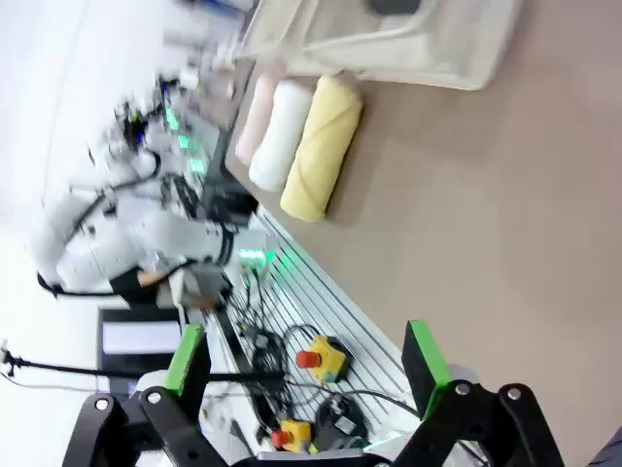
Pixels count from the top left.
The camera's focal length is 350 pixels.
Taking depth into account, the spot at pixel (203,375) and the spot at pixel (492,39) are 16.5 in apart.
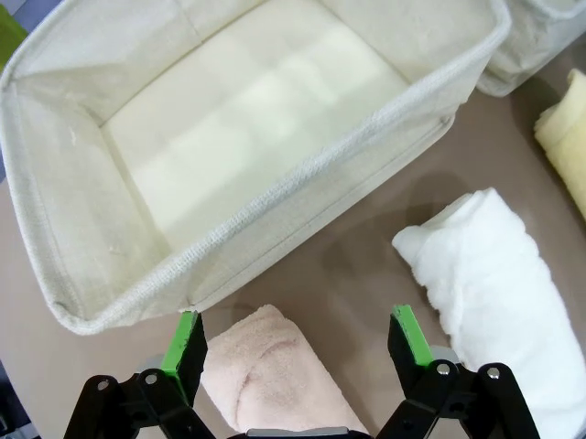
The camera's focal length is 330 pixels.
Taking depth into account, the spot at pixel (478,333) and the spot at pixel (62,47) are 13.7 in apart.
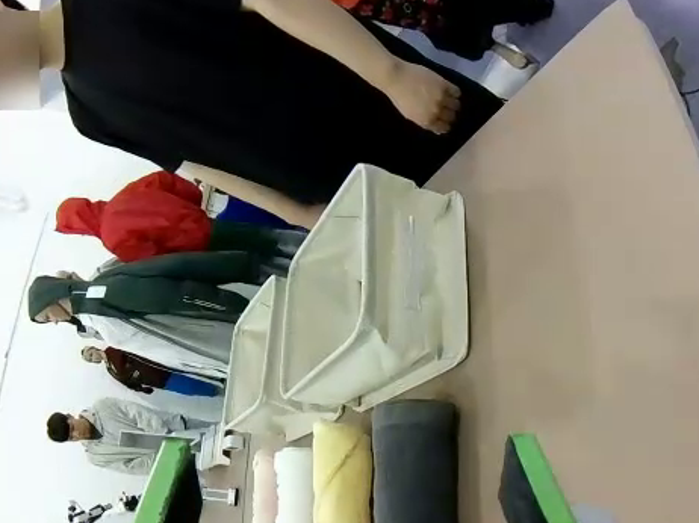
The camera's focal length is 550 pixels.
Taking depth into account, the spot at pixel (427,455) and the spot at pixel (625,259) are 10.0 in apart.
